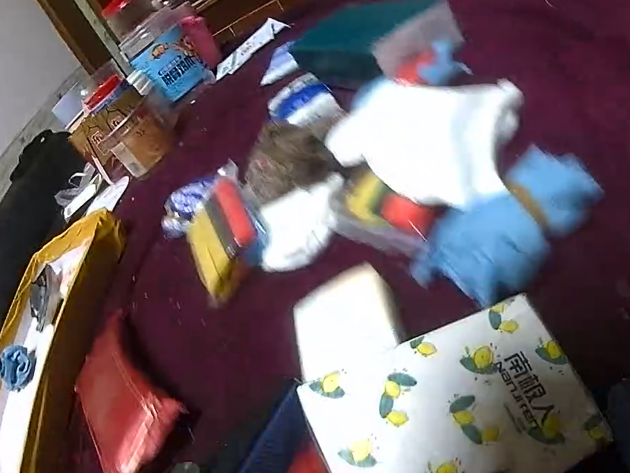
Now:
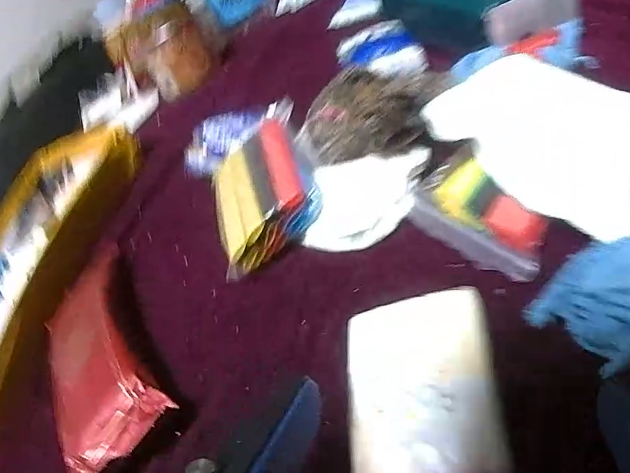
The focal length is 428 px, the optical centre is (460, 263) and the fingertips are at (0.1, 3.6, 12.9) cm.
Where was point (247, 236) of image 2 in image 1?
[219, 274]
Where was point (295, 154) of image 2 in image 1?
[245, 202]
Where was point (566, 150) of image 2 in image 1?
[431, 149]
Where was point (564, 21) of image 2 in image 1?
[436, 40]
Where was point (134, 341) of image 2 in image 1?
[148, 373]
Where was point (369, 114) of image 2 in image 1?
[289, 159]
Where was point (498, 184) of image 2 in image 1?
[391, 188]
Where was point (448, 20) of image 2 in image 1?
[348, 63]
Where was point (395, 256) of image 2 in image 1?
[330, 261]
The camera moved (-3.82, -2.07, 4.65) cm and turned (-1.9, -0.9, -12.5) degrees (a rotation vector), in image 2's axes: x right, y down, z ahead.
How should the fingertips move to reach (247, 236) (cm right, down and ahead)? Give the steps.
Match in image 1: (219, 274)
Lens distortion: too large to triangulate
Depth by eye: about 17.7 cm
Right of the camera: about -9.7 cm
Down from the camera: about -1.2 cm
Offset = (right, down, depth) - fingertips = (-9.7, -1.2, 17.7) - (0.1, 3.6, 12.9) = (-9.8, -4.8, 4.8) cm
Between the fingers? no
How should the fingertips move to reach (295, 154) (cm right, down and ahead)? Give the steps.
Match in image 1: (245, 202)
Lens distortion: too large to triangulate
Depth by eye: about 19.6 cm
Right of the camera: about -8.2 cm
Down from the camera: about -5.4 cm
Offset = (right, down, depth) - fingertips = (-8.2, -5.4, 19.6) - (0.1, 3.6, 12.9) = (-8.3, -9.0, 6.7) cm
Between the fingers? no
